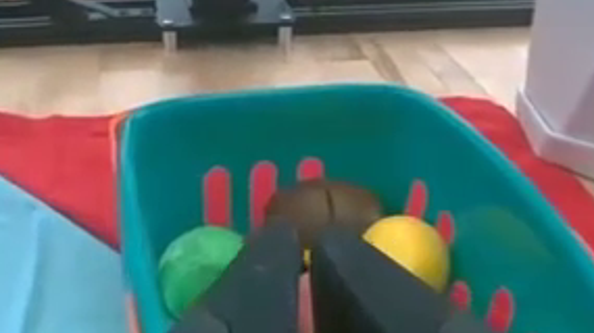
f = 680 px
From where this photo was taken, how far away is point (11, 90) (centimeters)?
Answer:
52.8
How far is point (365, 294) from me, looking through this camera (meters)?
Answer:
0.082
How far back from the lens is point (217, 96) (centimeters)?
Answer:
35.1
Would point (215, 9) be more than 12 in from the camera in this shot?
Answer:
Yes
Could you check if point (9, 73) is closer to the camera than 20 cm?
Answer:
No
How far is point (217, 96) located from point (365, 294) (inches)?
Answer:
11.0
